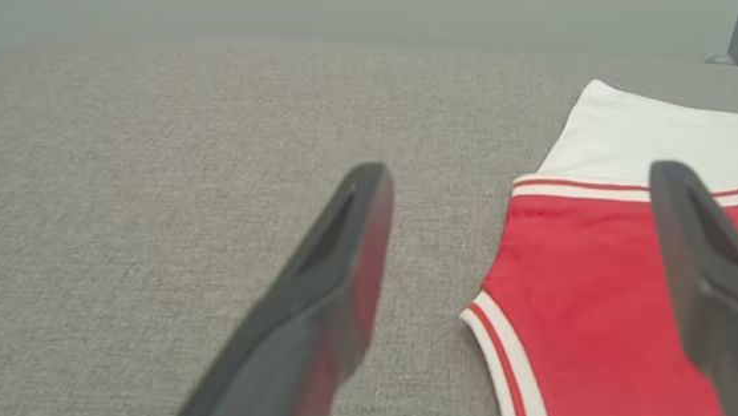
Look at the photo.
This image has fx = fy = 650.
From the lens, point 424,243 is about 11.1 inches away.
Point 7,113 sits 15.9 inches from the camera.
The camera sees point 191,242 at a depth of 11.6 inches.
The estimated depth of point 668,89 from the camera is 15.0 inches.
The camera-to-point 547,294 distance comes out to 9.7 inches.
